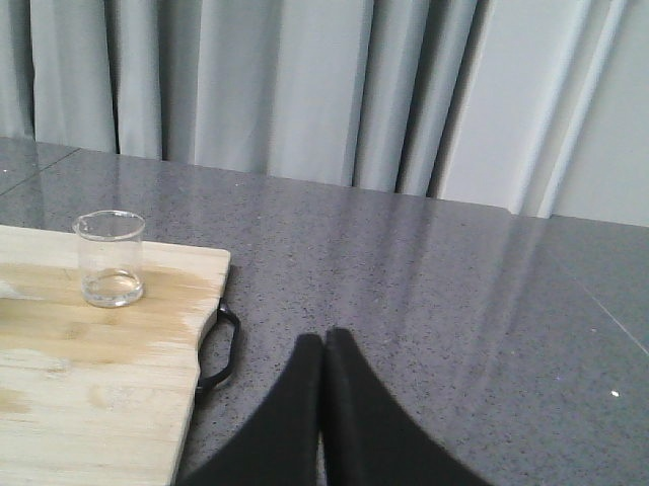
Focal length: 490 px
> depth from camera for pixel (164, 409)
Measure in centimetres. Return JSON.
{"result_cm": 29.1}
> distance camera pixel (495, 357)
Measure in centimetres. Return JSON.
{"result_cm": 42.0}
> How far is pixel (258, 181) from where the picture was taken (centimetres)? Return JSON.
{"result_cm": 73.7}
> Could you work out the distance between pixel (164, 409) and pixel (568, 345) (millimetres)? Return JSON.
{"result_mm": 352}
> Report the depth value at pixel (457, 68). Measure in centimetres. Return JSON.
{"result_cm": 72.4}
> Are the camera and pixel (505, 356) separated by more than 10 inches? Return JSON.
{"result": true}
